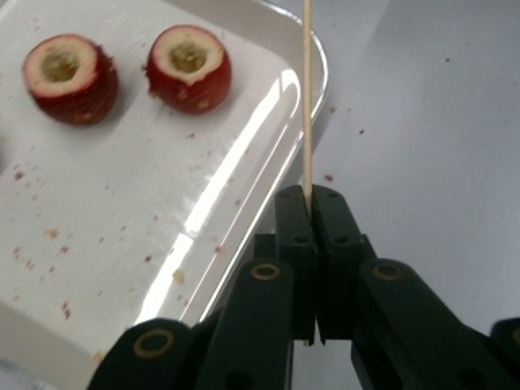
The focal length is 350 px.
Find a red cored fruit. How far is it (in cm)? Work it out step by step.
Position in the image: (70, 69)
Endpoints: (42, 108), (101, 50)
Apparent size = √((101 - 42)² + (108 - 50)²) = 83 px
Real size ≈ 2.9 cm
Distance from the camera = focal length · real size / apparent size = 350 · 2.9 / 83 = 12.2 cm
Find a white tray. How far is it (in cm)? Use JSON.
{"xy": [91, 244], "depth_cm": 12.8}
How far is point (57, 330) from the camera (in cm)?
12.0
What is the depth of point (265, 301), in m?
0.06
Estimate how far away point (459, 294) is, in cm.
13.0
